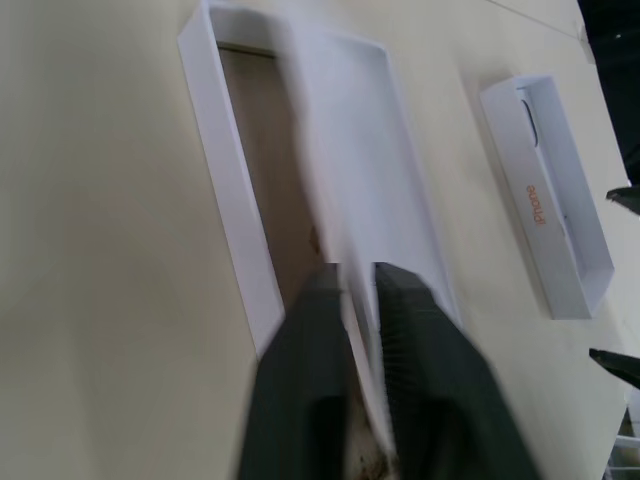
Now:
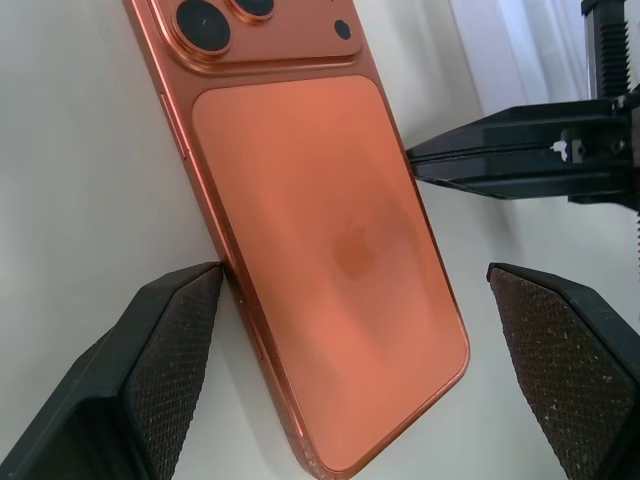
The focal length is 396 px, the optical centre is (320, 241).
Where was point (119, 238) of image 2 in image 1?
out of view
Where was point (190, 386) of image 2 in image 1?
on the gripper
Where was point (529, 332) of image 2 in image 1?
on the gripper
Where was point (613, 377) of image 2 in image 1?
on the gripper
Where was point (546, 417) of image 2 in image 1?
on the gripper
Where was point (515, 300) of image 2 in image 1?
on the gripper
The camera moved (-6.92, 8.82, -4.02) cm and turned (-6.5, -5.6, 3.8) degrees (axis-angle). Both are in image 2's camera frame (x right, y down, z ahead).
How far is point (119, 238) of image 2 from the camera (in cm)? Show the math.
Match in image 1: out of view, so can't triangulate
Depth by eye ~ 8.5 cm
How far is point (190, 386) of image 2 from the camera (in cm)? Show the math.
Match in image 1: it moves with the camera, so can't triangulate
Depth by eye ~ 7.7 cm
